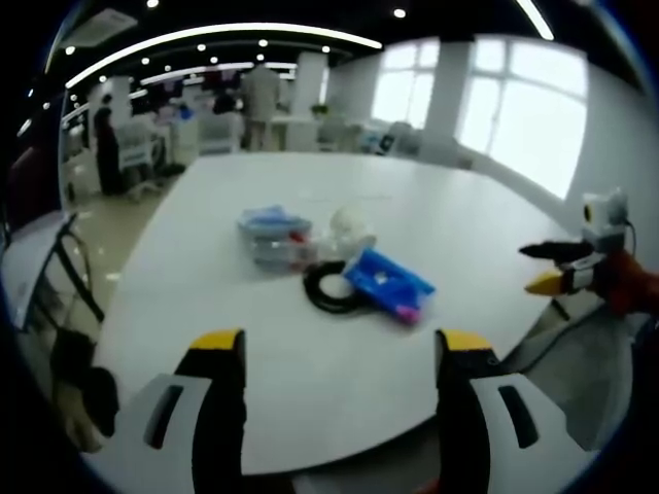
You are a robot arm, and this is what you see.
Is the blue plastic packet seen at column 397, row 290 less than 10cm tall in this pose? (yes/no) Yes.
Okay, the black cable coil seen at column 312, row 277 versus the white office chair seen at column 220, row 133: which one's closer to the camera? black cable coil
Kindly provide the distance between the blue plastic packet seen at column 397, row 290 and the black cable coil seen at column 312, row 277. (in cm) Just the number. 13.5
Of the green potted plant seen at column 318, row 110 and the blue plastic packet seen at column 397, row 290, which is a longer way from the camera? green potted plant
